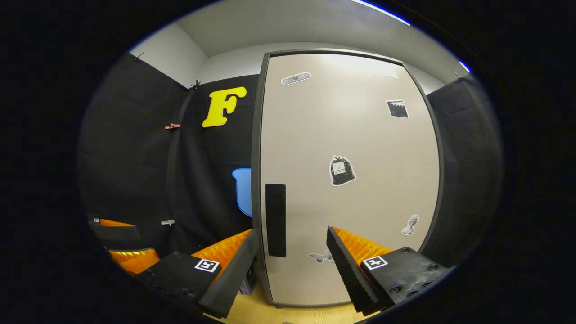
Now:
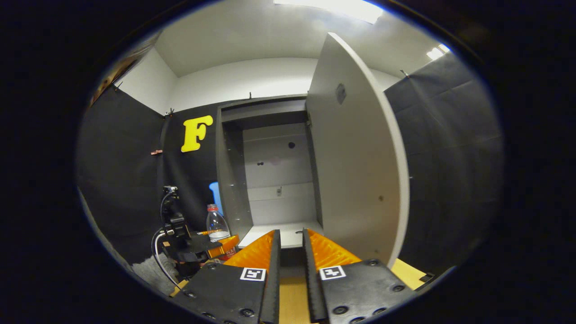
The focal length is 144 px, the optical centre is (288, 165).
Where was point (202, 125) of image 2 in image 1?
[233, 97]
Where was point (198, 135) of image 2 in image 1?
[226, 107]
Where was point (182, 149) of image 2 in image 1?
[204, 124]
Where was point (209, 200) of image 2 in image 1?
[229, 189]
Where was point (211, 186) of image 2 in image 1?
[236, 172]
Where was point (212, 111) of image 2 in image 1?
[247, 83]
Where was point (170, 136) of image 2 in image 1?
[191, 109]
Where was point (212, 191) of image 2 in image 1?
[235, 178]
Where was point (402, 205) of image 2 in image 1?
moved
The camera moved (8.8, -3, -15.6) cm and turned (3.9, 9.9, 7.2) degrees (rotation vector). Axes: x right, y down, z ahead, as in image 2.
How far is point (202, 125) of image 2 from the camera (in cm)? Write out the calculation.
Match in image 1: (233, 97)
Lens distortion: too large to triangulate
Depth by eye ~ 87.4 cm
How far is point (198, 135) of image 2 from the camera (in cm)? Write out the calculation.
Match in image 1: (226, 107)
Lens distortion: too large to triangulate
Depth by eye ~ 85.7 cm
